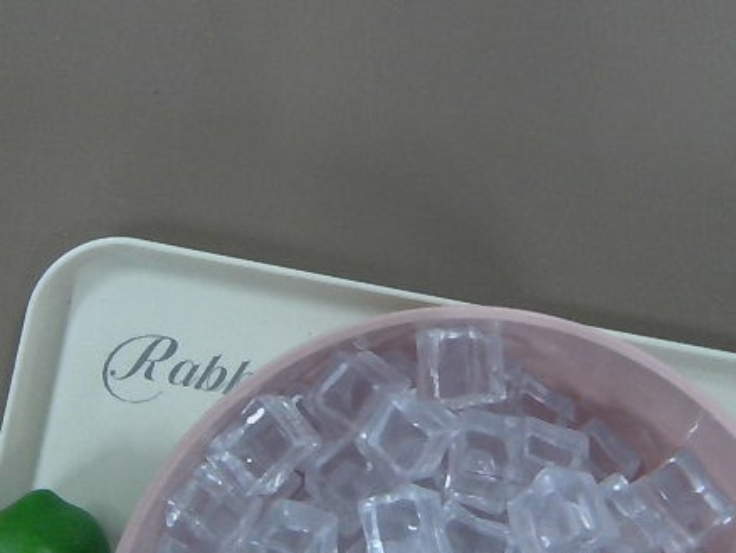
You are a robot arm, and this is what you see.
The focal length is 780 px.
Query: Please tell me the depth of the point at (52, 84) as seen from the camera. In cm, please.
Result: 31.2 cm.
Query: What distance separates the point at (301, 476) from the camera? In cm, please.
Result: 23.8 cm.
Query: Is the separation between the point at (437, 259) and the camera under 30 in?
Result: Yes.
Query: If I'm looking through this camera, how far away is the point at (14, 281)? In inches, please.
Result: 12.3 in.
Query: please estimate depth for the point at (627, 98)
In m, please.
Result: 0.311 m.
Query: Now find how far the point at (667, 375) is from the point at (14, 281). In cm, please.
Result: 24.4 cm.
